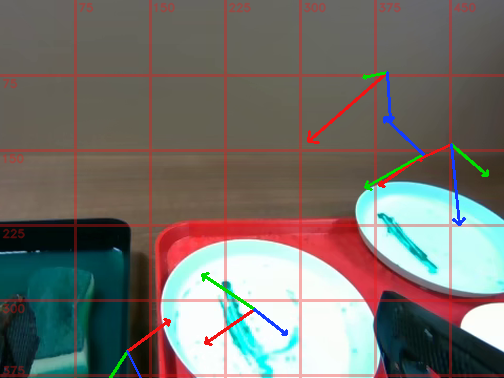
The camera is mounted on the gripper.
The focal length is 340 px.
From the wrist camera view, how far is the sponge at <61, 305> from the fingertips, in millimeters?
about 217 millimetres
